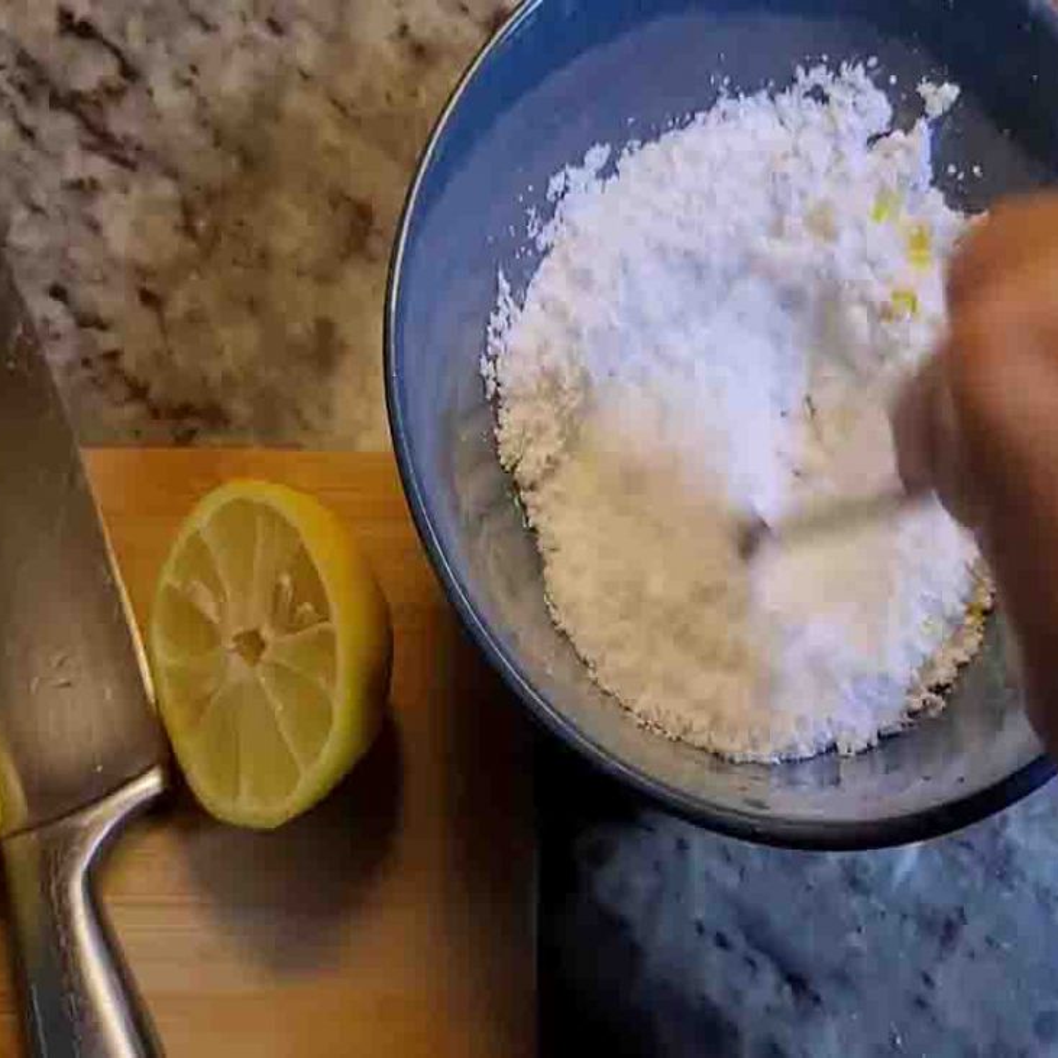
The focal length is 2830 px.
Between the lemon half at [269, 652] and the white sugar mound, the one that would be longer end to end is the white sugar mound.
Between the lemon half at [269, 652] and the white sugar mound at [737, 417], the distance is 9.6 centimeters.
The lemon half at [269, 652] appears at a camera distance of 50.8 centimeters.
